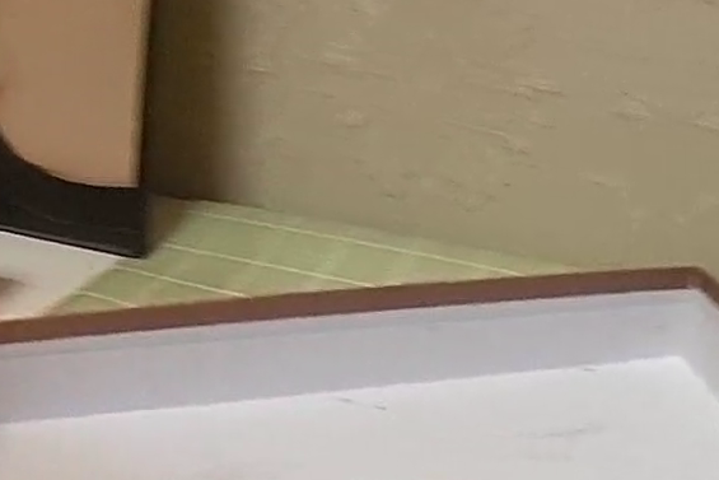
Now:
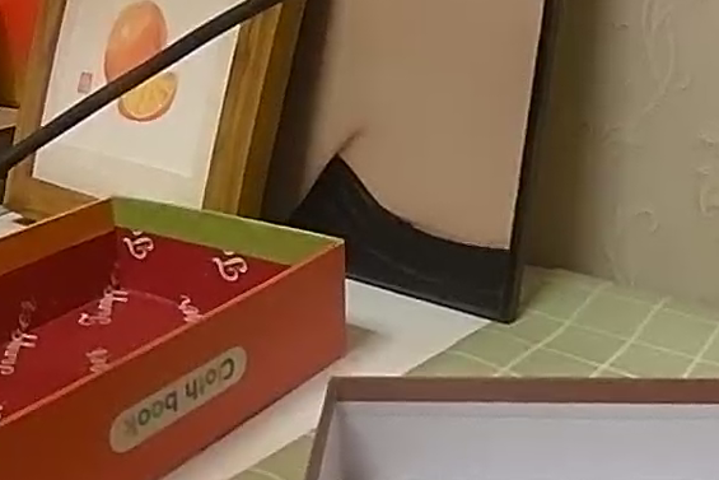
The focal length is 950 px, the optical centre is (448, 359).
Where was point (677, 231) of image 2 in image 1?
[311, 152]
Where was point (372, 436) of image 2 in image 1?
out of view
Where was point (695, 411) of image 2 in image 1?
[283, 327]
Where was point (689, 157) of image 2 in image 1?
[316, 79]
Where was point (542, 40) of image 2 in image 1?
out of view
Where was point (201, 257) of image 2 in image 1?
out of view
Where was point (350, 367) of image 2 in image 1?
out of view
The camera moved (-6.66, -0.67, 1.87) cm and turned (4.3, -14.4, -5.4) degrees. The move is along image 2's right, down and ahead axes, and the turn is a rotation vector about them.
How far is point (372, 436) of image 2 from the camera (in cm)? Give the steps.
Match in image 1: out of view, so can't triangulate
Depth ≈ 36.2 cm
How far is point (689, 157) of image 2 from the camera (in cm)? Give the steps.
Match in image 1: (316, 79)
Lens distortion: too large to triangulate
Depth ≈ 52.8 cm
